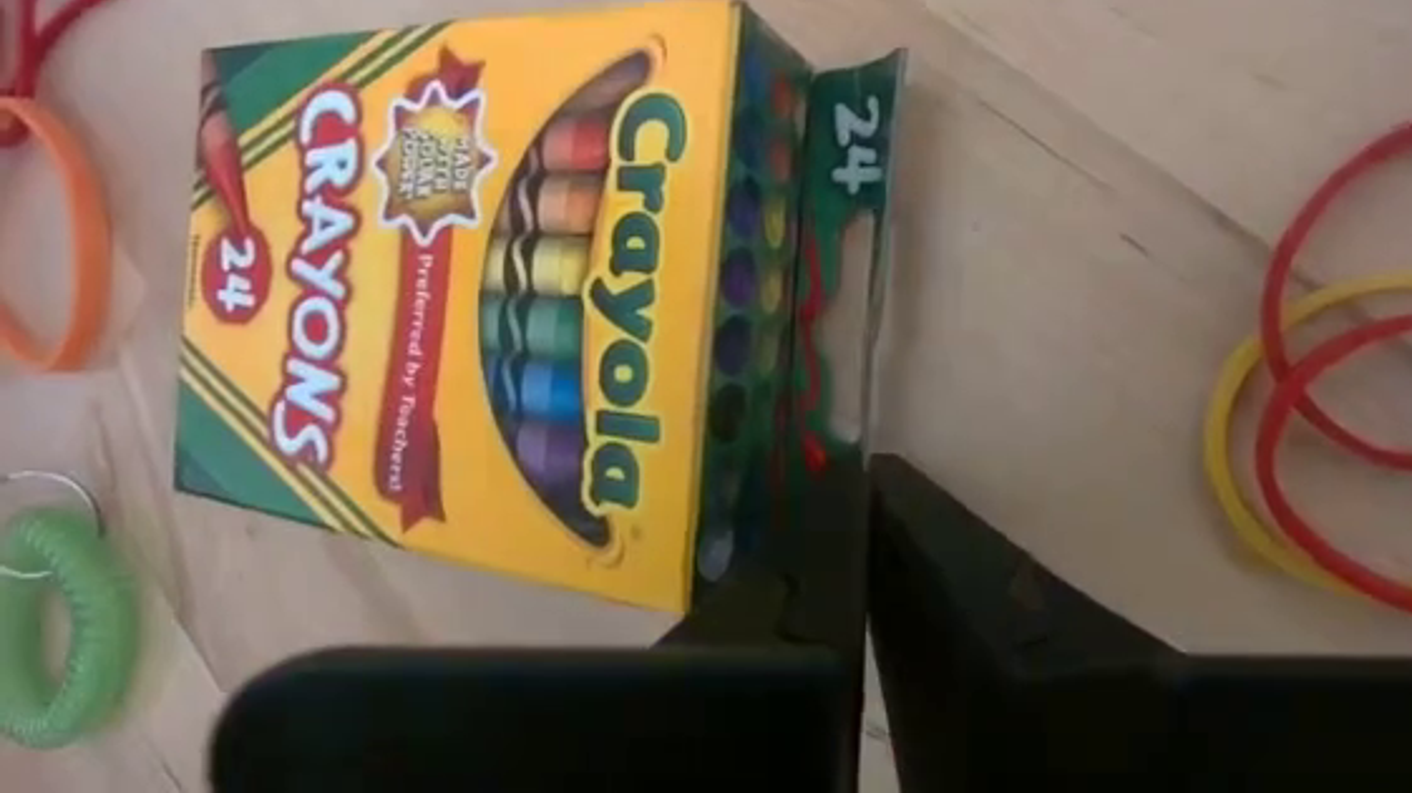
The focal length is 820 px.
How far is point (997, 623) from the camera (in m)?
0.063
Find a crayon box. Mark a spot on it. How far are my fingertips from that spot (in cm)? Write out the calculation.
Where the fingertips would meet: at (878, 485), depth: about 10.9 cm
Crayon box: at (507, 197), depth: about 10.2 cm
Ahead = object depth - fingertip depth = 10.2 - 10.9 = -0.7 cm
Right of the fingertips: about -4.7 cm
Down from the fingertips: about -3.7 cm
Distance = sqrt(ahead^2 + right^2 + down^2) = sqrt((-0.7)^2 + (-4.7)^2 + (-3.7)^2) = 6.0 cm
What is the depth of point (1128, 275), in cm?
9.9
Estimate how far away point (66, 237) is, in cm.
19.2
